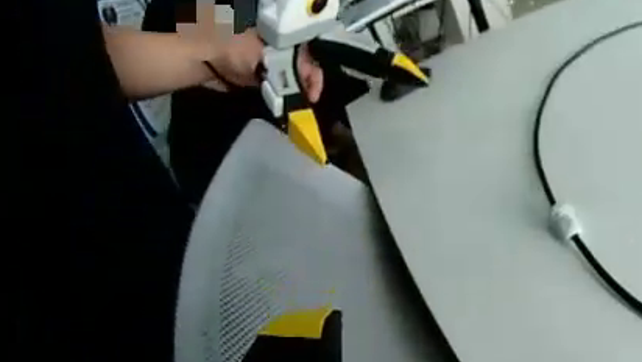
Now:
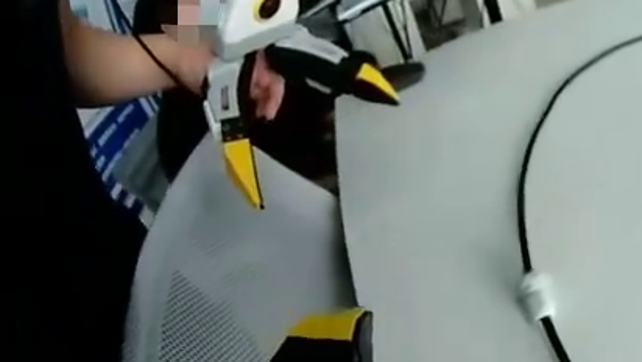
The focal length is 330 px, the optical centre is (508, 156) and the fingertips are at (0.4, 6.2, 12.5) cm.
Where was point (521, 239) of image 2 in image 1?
[543, 185]
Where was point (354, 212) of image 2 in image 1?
[387, 187]
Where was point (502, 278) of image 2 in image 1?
[531, 215]
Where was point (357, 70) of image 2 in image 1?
[391, 58]
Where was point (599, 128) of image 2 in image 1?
[593, 101]
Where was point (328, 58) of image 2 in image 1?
[365, 48]
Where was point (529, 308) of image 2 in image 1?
[559, 231]
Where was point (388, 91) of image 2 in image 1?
[419, 75]
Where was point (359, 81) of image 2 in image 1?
[394, 67]
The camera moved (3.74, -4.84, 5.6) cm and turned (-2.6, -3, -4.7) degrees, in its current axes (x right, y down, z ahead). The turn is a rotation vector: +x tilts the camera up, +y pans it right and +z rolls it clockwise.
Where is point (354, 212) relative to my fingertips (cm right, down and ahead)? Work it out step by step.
In image 1: (387, 187)
Lens distortion: too large to triangulate
Estimated depth ≈ 31.8 cm
Right of the camera ≈ -16.2 cm
Down from the camera ≈ 5.9 cm
Offset = (right, down, depth) − fingertips = (-16.2, 5.9, 31.8) − (0.4, 6.2, 12.5) = (-16.6, -0.3, 19.3) cm
If I closed now, would that point be between the fingertips? no
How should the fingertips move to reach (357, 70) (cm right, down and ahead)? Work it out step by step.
In image 1: (391, 58)
Lens distortion: too large to triangulate
Estimated depth ≈ 26.7 cm
Right of the camera ≈ -13.5 cm
Down from the camera ≈ -7.7 cm
Offset = (right, down, depth) − fingertips = (-13.5, -7.7, 26.7) − (0.4, 6.2, 12.5) = (-13.9, -13.9, 14.2) cm
If I closed now, would that point be between the fingertips? no
